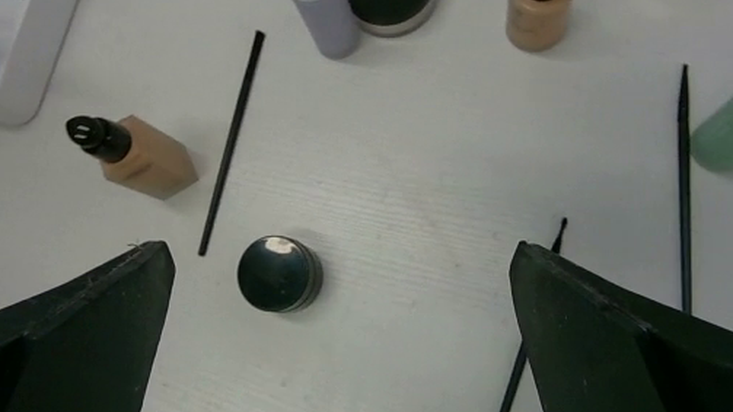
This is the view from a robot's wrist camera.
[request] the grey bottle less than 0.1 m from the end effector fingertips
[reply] nope
